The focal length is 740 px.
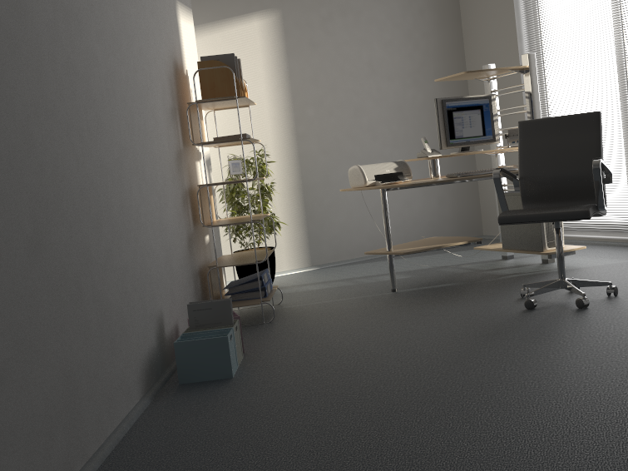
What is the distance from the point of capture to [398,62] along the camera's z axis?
22.9 feet

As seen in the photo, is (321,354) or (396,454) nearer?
(396,454)

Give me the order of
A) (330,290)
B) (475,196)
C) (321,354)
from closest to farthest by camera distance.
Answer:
(321,354), (330,290), (475,196)

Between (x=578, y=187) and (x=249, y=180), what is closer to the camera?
(x=578, y=187)

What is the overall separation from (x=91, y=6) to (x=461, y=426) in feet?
7.17

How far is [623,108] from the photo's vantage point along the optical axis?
581cm

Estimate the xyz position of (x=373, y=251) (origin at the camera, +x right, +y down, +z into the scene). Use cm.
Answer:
(42, 11, 512)

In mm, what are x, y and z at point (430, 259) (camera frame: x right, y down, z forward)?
(1019, 207, 6416)

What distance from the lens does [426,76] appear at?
7.13 meters

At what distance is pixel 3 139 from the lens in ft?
6.98

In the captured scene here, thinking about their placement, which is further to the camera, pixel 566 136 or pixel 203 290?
pixel 203 290

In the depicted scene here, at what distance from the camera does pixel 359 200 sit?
6866mm

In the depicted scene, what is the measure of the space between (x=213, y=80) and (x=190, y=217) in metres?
0.86

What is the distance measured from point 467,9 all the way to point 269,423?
558 cm

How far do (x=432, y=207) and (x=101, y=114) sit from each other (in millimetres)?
4663

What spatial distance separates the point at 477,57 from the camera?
23.4ft

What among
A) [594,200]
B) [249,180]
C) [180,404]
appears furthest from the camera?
[249,180]

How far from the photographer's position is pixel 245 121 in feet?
20.9

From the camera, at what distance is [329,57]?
669cm

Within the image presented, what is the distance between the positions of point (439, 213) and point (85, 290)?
5053mm

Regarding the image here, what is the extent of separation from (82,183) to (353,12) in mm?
4620

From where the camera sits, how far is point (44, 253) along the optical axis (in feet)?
7.64

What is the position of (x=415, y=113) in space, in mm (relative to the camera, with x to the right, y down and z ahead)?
(986, -1184, 7088)
